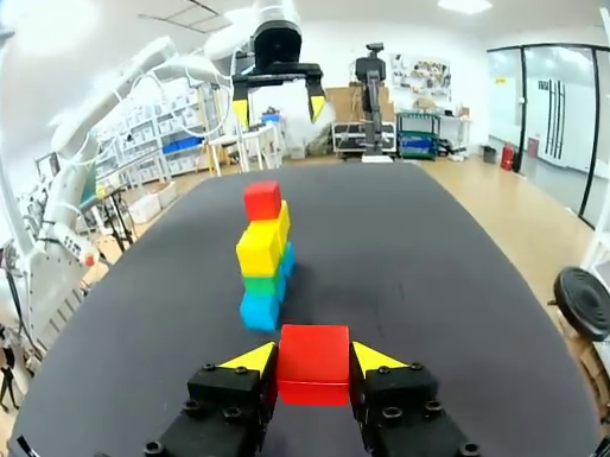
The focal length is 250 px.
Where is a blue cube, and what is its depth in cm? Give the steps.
Location: (260, 310)
Edge pixels: (258, 329), (260, 295)
Apparent size = √((260 − 258)² + (329 − 295)²) = 34 px
True size ≈ 3.3 cm
Distance from the camera = focal length × true size ÷ apparent size = 250 × 3.3 ÷ 34 = 24.3 cm
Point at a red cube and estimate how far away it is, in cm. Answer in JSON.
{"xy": [312, 355], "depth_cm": 10.1}
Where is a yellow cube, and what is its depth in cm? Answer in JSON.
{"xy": [258, 248], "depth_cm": 20.1}
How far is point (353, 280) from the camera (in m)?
0.293
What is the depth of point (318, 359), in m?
0.100
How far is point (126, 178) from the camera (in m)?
3.788
